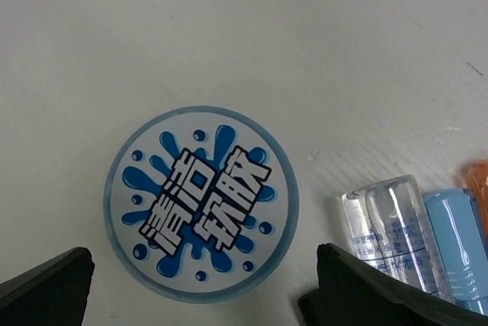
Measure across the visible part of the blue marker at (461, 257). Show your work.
True span ≈ 1.9 cm
Edge pixels: (442, 263), (485, 251)
Apparent span = √((485 − 442)² + (263 − 251)²) = 45 px
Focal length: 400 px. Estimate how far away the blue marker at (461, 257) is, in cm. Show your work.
Distance from the camera = focal length × true span / apparent span = 400 × 1.9 / 45 = 16.9 cm
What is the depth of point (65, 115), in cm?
20.7
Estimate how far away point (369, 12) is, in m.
0.196
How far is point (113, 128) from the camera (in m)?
0.204
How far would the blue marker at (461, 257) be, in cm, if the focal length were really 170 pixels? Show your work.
Distance from the camera = focal length × true span / apparent span = 170 × 1.9 / 45 = 7.2 cm
